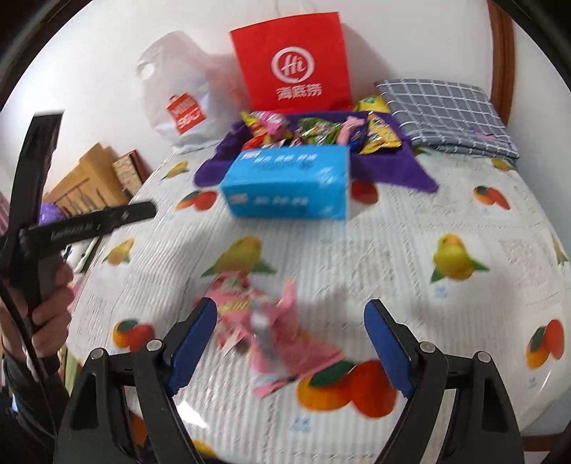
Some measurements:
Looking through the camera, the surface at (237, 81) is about forty-five centimetres away.
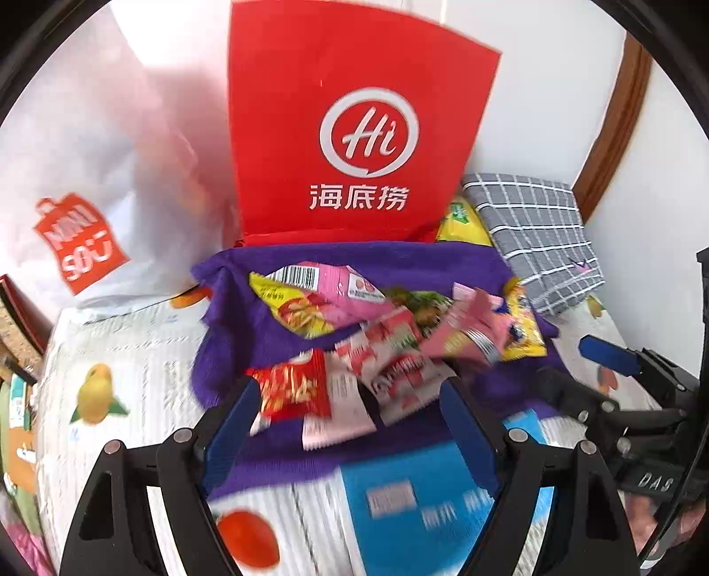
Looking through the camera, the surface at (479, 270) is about thirty-one centimetres away.
